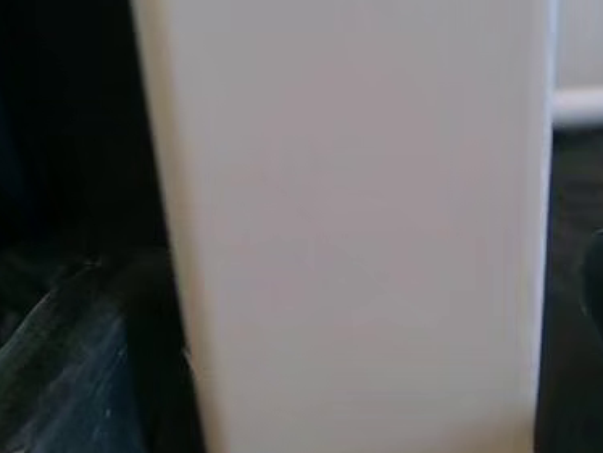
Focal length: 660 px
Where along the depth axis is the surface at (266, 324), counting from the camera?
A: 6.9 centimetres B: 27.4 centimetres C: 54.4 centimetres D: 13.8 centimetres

A

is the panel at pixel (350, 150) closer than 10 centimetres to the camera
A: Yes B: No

A

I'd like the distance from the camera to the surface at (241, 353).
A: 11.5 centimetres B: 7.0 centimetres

B

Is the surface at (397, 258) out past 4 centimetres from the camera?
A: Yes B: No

A

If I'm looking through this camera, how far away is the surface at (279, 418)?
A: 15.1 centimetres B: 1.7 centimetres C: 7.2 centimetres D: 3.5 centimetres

C

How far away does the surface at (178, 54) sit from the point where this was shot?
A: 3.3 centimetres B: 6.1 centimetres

B

